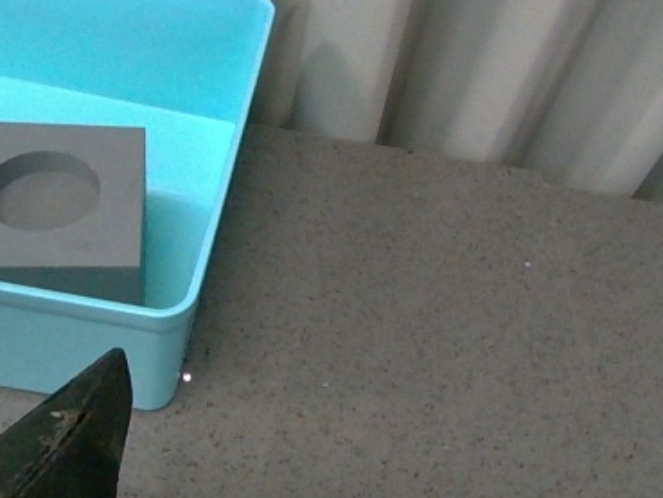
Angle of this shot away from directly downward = 42 degrees
